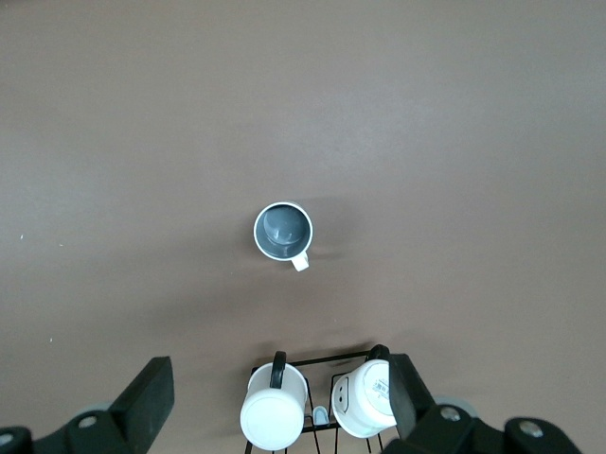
From where the picture was taken, the mug rack near x=327, y=359 is about 0.630 meters away.
Relative to the camera, the spot at pixel x=5, y=259 sits at a depth of 0.610 meters.
The picture puts the spot at pixel x=529, y=122 at a depth of 0.577 meters.
From the viewpoint of this photo, the spot at pixel x=395, y=219 is 0.600 meters away.
The z-distance from the camera to the spot at pixel x=247, y=149 is 0.585 meters.
Seen from the camera, the spot at pixel x=478, y=376 lies at a depth of 0.635 meters.
The camera is separated from the spot at pixel x=336, y=71 by 0.568 meters.
